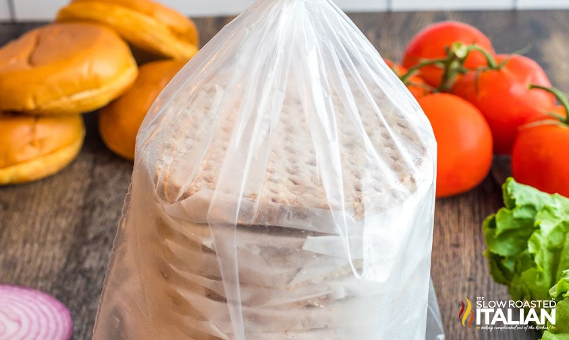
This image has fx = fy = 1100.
camera range to the red tomato at pixel (458, 143): 695 mm
the sesame-free brioche bun at pixel (134, 106) depth from viewpoint: 734 mm
longest side of the red tomato at pixel (458, 143): 63 mm
real distance the sesame-free brioche bun at pixel (134, 106) to the red tomato at pixel (458, 143): 214 mm
